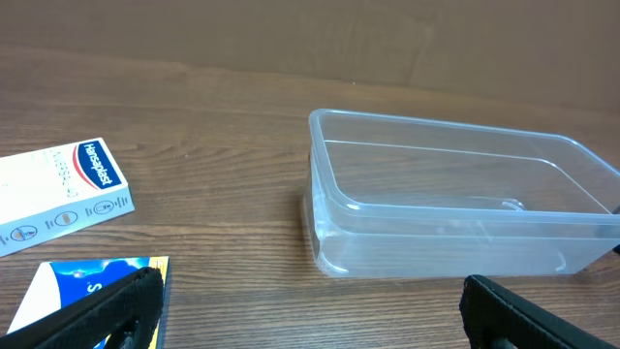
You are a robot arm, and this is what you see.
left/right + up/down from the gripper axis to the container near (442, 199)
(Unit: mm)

163 millimeters right; 126 millimeters down

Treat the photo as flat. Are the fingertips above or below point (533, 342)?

above

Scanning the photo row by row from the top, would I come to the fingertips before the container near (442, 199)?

no

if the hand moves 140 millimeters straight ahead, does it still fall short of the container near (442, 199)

yes

